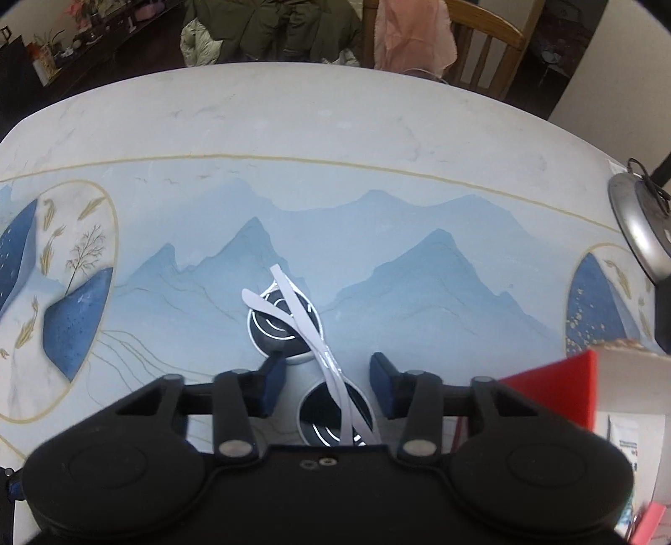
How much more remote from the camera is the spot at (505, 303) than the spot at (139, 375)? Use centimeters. 3.0cm.
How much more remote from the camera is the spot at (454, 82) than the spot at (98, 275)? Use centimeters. 55.9cm.
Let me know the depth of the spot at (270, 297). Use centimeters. 18.9cm.
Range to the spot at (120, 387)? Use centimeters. 16.7cm.
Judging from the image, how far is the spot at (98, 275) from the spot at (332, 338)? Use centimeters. 18.9cm.
